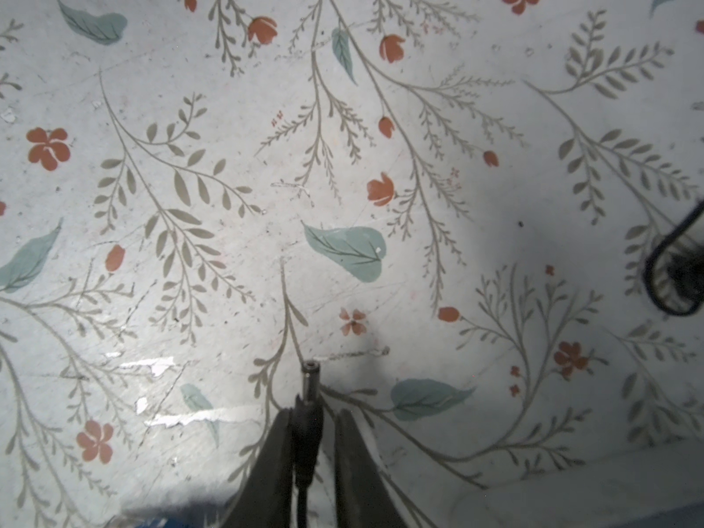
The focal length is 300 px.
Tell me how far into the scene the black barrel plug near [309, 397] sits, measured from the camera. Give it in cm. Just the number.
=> 8.5
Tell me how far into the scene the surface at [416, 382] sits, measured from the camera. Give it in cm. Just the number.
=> 11.9
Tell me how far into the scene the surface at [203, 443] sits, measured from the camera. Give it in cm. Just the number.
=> 10.4
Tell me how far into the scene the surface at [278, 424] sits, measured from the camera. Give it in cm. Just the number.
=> 8.3
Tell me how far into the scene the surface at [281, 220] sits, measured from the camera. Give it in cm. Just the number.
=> 11.3
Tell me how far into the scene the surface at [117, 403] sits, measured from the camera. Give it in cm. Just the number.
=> 10.0
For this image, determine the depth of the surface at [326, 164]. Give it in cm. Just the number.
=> 11.7
